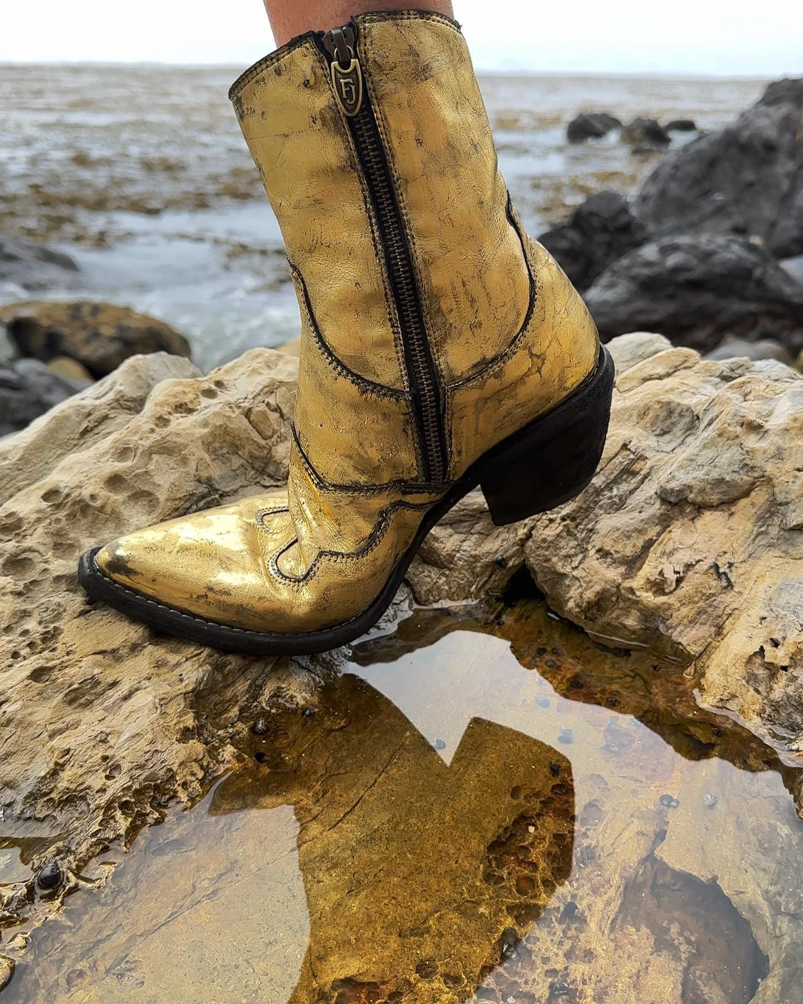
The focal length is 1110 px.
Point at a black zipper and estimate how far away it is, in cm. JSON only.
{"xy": [391, 247], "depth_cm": 50.6}
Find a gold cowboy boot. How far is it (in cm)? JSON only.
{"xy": [381, 352], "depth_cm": 53.1}
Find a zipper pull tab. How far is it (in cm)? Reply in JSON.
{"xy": [346, 68], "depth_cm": 46.9}
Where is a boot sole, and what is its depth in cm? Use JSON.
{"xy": [500, 478], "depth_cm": 60.6}
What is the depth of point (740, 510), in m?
0.635
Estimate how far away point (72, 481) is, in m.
0.708
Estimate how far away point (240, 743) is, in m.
0.583
